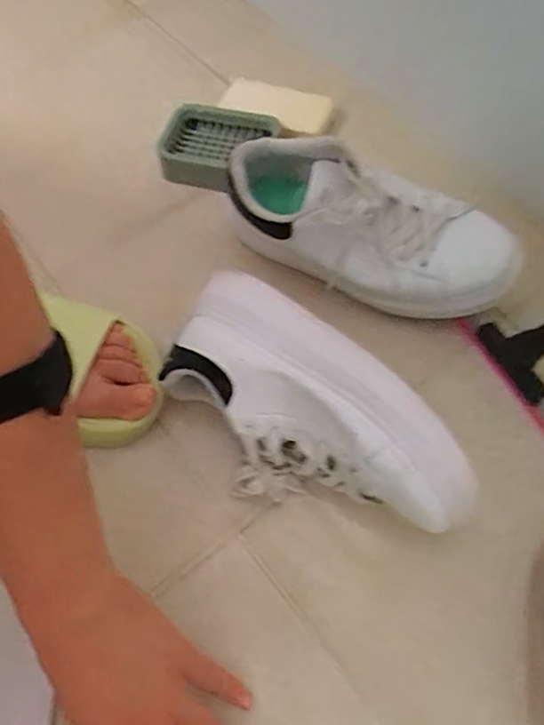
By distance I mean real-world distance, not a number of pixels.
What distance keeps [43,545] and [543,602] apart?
1.074ft

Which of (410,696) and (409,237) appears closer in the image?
(410,696)

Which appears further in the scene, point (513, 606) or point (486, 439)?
point (486, 439)

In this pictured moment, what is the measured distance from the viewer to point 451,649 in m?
0.40

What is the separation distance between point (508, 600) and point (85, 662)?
0.952ft

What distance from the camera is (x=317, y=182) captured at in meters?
0.51

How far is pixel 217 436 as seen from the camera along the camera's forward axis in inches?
18.06

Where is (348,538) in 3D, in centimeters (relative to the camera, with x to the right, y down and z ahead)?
(5.7, 13.3, 42.2)

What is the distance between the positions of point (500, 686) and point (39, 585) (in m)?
0.32

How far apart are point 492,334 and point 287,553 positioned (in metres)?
0.25

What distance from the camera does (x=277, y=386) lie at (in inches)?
15.71

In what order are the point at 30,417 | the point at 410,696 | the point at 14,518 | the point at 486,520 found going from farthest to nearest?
the point at 486,520 > the point at 410,696 > the point at 14,518 > the point at 30,417

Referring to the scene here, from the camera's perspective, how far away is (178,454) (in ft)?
1.52

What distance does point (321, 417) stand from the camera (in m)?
0.39

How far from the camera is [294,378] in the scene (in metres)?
0.39

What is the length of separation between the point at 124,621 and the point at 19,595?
6.0cm

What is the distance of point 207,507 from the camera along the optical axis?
445 millimetres

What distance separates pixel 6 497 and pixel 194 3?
62.7 centimetres

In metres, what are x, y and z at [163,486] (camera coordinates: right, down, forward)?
(-0.089, 0.102, 0.457)

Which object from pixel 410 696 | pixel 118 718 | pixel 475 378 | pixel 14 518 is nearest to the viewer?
pixel 14 518

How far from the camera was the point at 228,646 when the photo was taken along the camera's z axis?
40.3cm

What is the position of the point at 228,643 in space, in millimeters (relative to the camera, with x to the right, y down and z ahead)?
(-32, 204, 404)

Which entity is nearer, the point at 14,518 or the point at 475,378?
the point at 14,518
